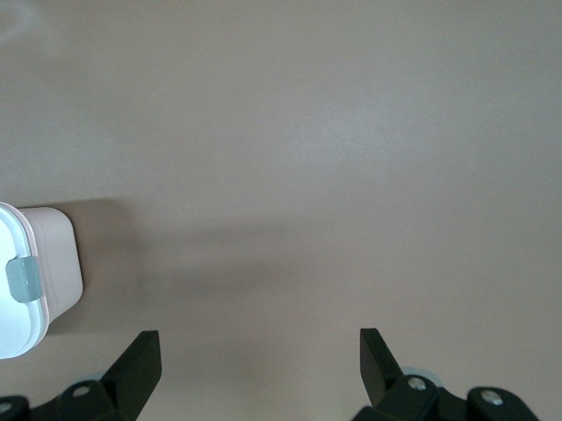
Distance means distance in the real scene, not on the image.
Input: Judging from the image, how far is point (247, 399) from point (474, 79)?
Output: 0.724 metres
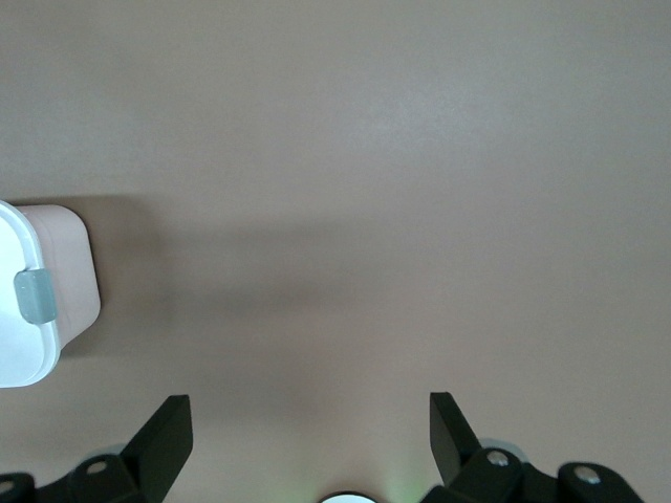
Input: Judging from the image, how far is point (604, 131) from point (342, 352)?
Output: 0.485 metres
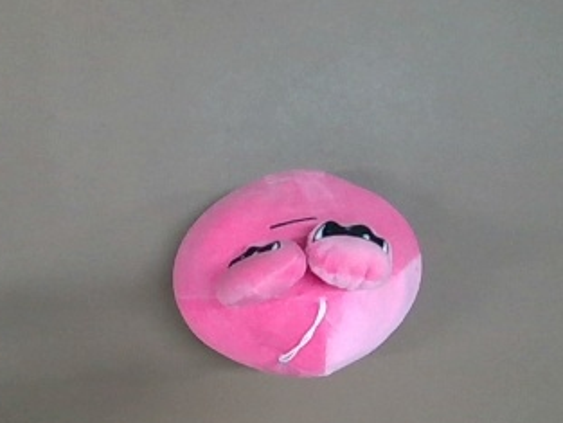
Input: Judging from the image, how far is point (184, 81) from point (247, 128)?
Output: 0.066 metres
